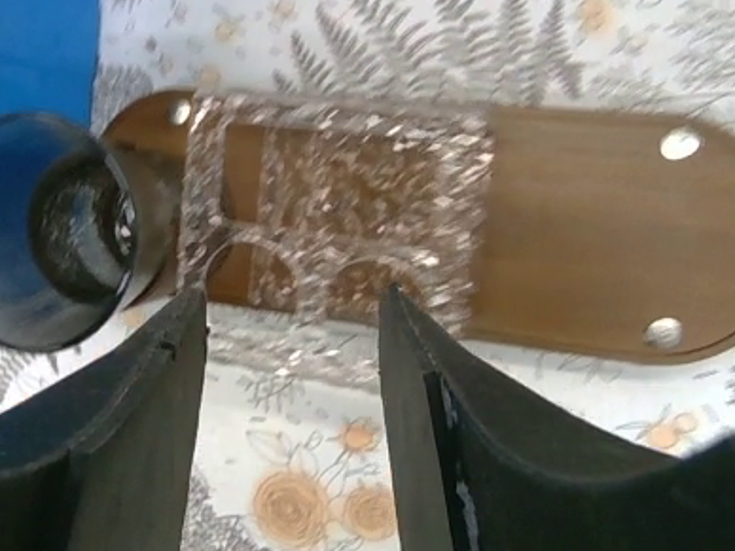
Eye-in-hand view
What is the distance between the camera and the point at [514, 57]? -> About 33.4 cm from the camera.
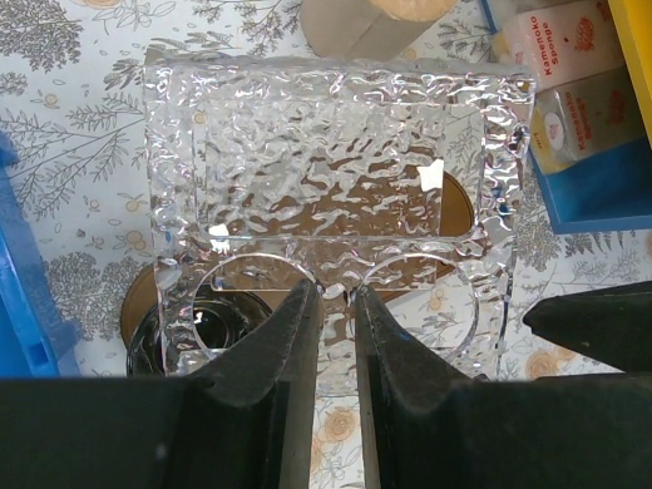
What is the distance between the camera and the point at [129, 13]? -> About 38.6 cm from the camera.
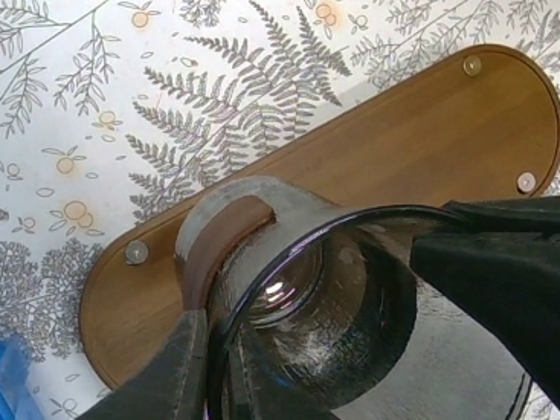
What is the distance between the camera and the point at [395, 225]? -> About 15.6 cm from the camera.
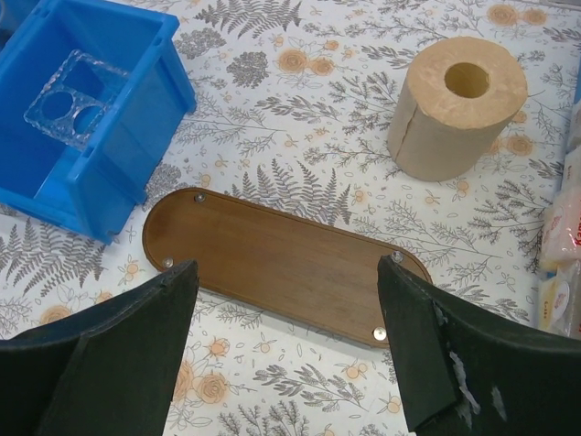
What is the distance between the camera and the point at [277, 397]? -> About 34.5 cm from the camera.
